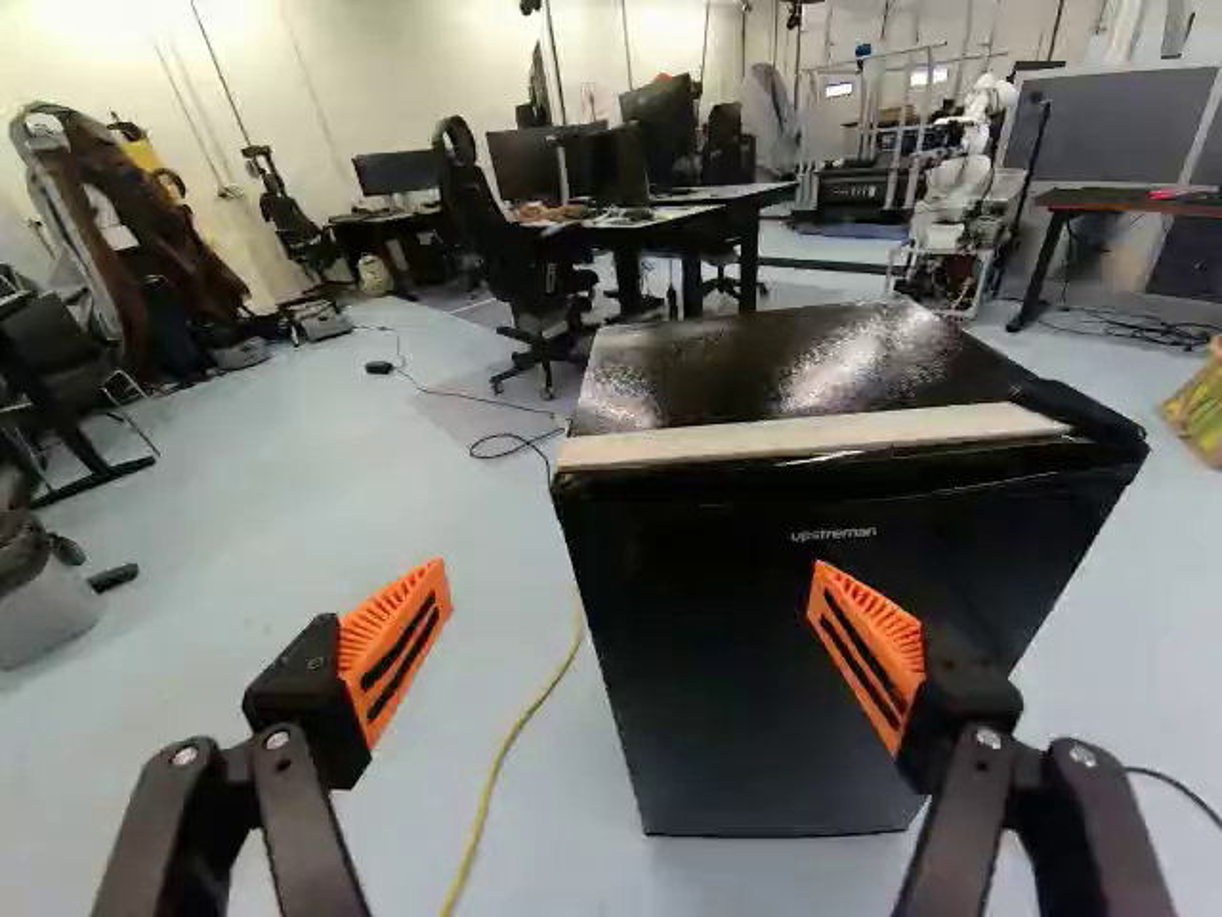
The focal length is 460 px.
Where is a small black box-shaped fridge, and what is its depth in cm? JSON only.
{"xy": [739, 449], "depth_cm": 39.2}
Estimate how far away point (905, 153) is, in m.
4.629
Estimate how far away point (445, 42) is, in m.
4.309
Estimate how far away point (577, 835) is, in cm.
83.6
